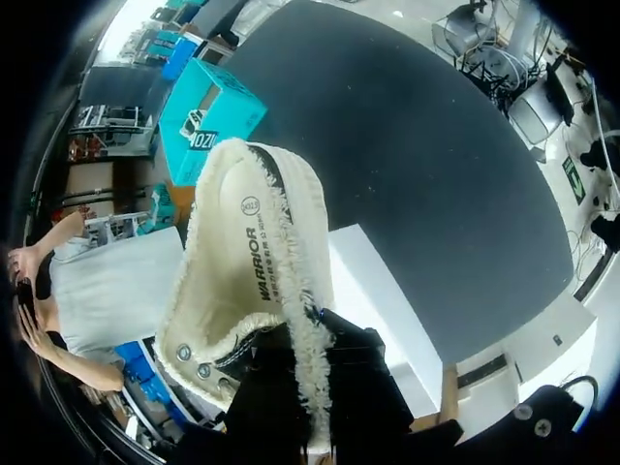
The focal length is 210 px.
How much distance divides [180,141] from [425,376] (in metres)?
0.880

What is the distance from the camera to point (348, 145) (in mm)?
370

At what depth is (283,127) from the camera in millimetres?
431

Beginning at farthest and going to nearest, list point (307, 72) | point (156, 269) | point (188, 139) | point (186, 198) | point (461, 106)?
point (186, 198) → point (156, 269) → point (188, 139) → point (307, 72) → point (461, 106)

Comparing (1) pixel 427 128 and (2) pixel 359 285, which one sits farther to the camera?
(1) pixel 427 128

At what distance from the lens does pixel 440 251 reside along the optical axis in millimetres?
322

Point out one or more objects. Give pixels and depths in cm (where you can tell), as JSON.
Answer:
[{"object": "sneaker", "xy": [247, 281]}, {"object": "white shoebox", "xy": [378, 299], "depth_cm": 26.8}]

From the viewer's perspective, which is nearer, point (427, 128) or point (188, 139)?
point (427, 128)

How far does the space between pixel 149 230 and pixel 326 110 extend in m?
1.730

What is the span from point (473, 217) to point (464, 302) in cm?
16.2

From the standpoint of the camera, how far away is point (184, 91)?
18.78 inches

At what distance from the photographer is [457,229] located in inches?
11.84

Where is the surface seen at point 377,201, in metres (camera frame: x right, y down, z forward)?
(0.107, -0.072, 0.364)

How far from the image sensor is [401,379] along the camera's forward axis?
0.242m

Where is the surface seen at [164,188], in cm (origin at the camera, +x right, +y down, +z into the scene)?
(-124.1, -41.3, 124.8)

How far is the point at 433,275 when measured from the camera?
1.093ft

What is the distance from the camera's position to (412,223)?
0.340 meters

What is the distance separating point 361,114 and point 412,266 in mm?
311
